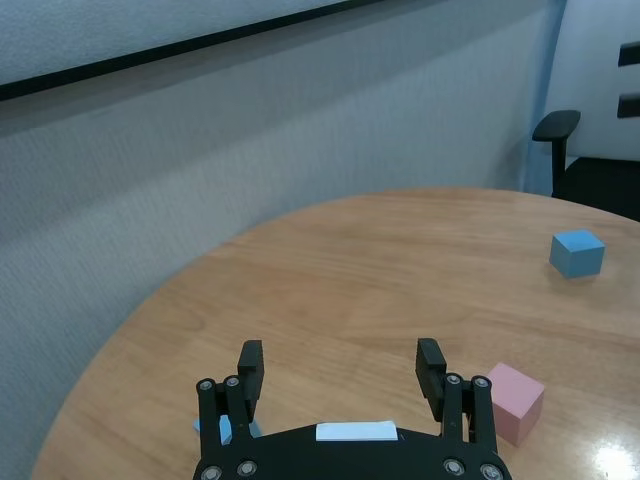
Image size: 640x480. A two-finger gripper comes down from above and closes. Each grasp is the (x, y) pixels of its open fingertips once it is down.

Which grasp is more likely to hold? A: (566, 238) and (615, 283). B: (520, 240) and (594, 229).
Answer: A

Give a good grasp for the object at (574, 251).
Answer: [[535, 267], [615, 254]]

